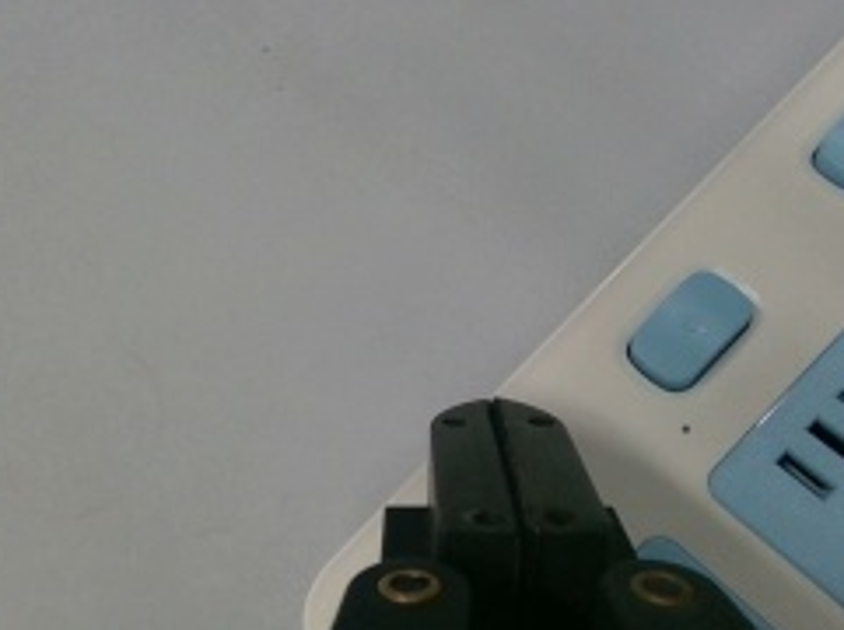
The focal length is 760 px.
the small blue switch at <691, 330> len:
2 centimetres
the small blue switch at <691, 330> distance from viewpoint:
11 centimetres
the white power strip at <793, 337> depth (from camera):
11 centimetres
